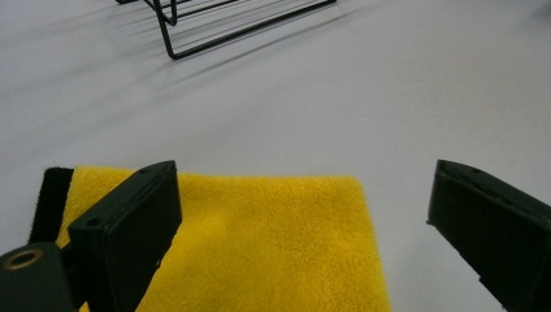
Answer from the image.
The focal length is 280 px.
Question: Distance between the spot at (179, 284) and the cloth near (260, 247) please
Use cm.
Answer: about 4.1 centimeters

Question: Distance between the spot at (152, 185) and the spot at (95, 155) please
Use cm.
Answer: about 11.7 centimeters

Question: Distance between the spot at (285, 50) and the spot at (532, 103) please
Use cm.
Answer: about 20.9 centimeters

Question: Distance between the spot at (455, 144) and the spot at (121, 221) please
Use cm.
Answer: about 21.0 centimeters

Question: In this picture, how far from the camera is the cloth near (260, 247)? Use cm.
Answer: about 14.2 centimeters

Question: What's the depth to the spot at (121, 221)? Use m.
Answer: about 0.061 meters

